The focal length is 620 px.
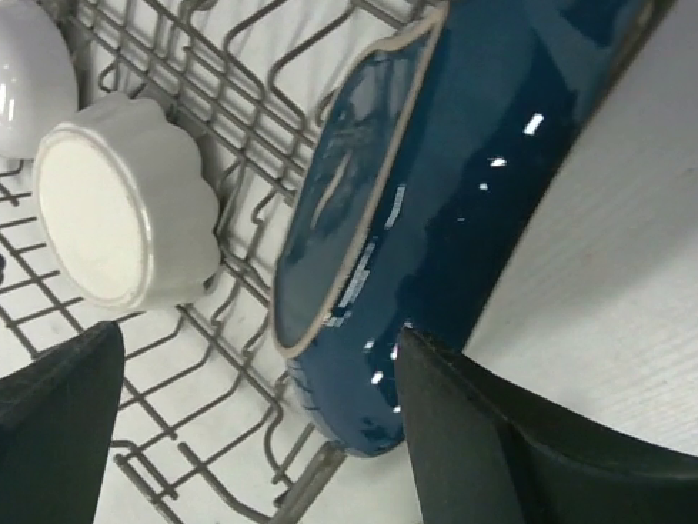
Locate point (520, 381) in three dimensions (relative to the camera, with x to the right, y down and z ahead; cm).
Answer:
(7.6, 5.4, 28.9)

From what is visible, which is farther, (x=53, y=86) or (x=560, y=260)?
(x=53, y=86)

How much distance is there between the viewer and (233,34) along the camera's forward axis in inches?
12.33

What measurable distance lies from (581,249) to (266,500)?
0.276 meters

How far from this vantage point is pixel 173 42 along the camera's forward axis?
34.6cm

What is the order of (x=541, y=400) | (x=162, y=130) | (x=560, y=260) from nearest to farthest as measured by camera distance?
1. (x=541, y=400)
2. (x=560, y=260)
3. (x=162, y=130)

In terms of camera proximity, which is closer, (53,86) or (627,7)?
(627,7)

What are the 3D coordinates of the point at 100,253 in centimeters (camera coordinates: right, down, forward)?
(-14.8, -0.5, 35.4)

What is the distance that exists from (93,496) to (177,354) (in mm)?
320

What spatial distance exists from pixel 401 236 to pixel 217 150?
21.1 centimetres

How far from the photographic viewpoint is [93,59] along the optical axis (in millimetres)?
389

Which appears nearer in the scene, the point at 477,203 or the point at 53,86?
the point at 477,203

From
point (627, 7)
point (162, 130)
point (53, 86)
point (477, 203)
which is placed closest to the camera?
point (627, 7)

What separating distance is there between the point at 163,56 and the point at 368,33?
13.9cm

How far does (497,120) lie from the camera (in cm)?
15.2

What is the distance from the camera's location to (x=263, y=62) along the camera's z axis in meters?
0.315

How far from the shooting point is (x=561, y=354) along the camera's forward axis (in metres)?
0.275

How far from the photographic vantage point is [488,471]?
0.090 m

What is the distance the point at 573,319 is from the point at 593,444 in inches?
7.71

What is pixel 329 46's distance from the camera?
0.290 metres

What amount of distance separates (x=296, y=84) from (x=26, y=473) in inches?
9.98

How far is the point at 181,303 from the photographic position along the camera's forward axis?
0.383 metres

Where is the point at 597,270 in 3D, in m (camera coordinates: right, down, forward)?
(0.096, 0.003, 0.257)
